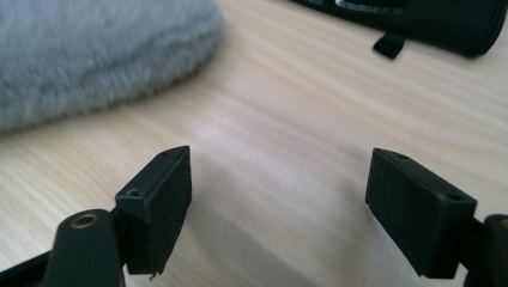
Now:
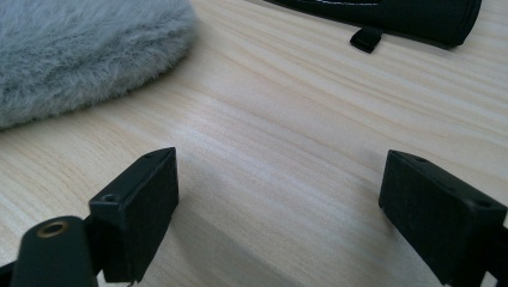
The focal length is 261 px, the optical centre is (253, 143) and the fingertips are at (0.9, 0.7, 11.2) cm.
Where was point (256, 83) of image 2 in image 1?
[279, 85]
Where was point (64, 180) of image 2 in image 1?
[93, 176]
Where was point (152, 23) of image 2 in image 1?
[184, 24]
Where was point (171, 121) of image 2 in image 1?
[195, 120]
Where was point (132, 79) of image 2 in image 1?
[161, 79]
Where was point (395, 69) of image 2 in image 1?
[417, 78]
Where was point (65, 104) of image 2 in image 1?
[95, 103]
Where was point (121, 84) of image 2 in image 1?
[151, 84]
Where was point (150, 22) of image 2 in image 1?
[182, 23]
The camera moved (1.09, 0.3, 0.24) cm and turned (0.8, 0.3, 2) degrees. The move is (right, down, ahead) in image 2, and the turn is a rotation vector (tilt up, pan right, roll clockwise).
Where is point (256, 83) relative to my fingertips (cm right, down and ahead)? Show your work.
In image 1: (279, 85)
Lens distortion: small
Without the rotation = (279, 85) rotated by (-0.8, -0.3, -2) degrees = (276, 88)
Parallax in x = 276 − 256 = 20 px
Pixels from centre = 276 − 253 = 23 px
Depth = (focal length × move right − pixels from centre × move ahead) ÷ parallax = (261 × 1.09 − 23 × 0.24) ÷ 20 = (284.49 − 5.52) ÷ 20 = 278.97 ÷ 20 = 13.9 cm
Right of the camera = (x − centre x) × depth ÷ focal length = (256 − 253) × 13.9 ÷ 261 = 0.2 cm
Down from the camera = (y − centre y) × depth ÷ focal length = (83 − 143) × 13.9 ÷ 261 = -3.2 cm
Offset = (right, down, depth) − fingertips = (0.2, -3.2, 13.9) − (0.9, 0.7, 11.2) = (-0.7, -3.9, 2.7) cm
Between the fingers? no
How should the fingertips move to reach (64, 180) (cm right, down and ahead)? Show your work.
In image 1: (93, 176)
Lens distortion: small
Without the rotation = (93, 176) rotated by (-0.8, -0.3, -2) degrees = (92, 185)
Parallax in x = 92 − 64 = 28 px
Pixels from centre = 92 − 253 = -161 px
Depth = (focal length × move right − pixels from centre × move ahead) ÷ parallax = (261 × 1.09 − (-161) × 0.24) ÷ 28 = (284.49 − (-38.64)) ÷ 28 = 323.13 ÷ 28 = 11.5 cm
Right of the camera = (x − centre x) × depth ÷ focal length = (64 − 253) × 11.5 ÷ 261 = -8.3 cm
Down from the camera = (y − centre y) × depth ÷ focal length = (180 − 143) × 11.5 ÷ 261 = 1.6 cm
Offset = (right, down, depth) − fingertips = (-8.3, 1.6, 11.5) − (0.9, 0.7, 11.2) = (-9.2, 0.9, 0.3) cm
Between the fingers? no
